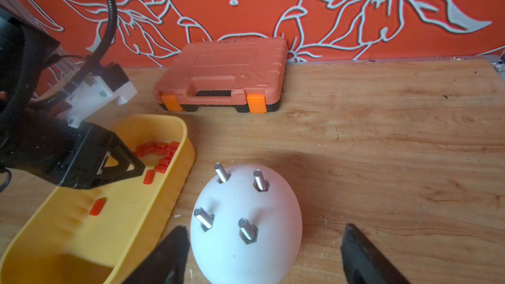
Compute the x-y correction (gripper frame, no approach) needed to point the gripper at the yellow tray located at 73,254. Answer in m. Left by 0.277 meters / down by 0.208 meters.
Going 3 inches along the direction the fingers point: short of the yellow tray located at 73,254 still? Yes.
